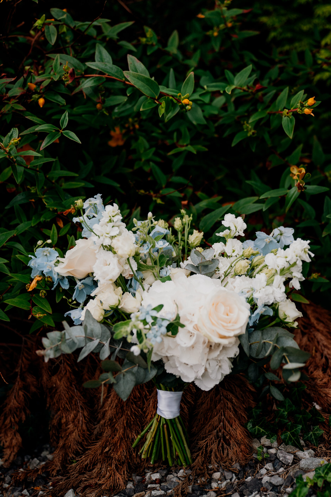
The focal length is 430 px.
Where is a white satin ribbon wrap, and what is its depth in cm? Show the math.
Pixel: (168, 403)
Edges: (168, 419), (169, 391)
Size in the image = √((169 − 168)² + (419 − 391)²) = 28 px
Actual size ≈ 4.5 cm
Depth = focal length × actual size ÷ size in the image = 430 × 4.5 ÷ 28 = 69.1 cm
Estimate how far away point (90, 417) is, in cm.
88.1
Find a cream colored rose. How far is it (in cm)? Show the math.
Pixel: (224, 317)
Edges: (210, 341), (237, 294)
Size in the image = √((237 − 210)² + (341 − 294)²) = 54 px
Actual size ≈ 7.3 cm
Depth = focal length × actual size ÷ size in the image = 430 × 7.3 ÷ 54 = 58.1 cm
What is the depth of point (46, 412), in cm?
92.9
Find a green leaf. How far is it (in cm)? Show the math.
Pixel: (107, 69)
Edges: (86, 62), (123, 75)
Size in the image = √((123 − 86)² + (75 − 62)²) = 39 px
Actual size ≈ 7.2 cm
Depth = focal length × actual size ÷ size in the image = 430 × 7.2 ÷ 39 = 79.4 cm
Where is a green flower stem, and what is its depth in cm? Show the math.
Pixel: (183, 441)
Edges: (176, 417), (191, 463)
Size in the image = √((191 − 176)² + (463 − 417)²) = 48 px
Actual size ≈ 8.3 cm
Depth = focal length × actual size ÷ size in the image = 430 × 8.3 ÷ 48 = 74.4 cm
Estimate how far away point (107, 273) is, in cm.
60.6
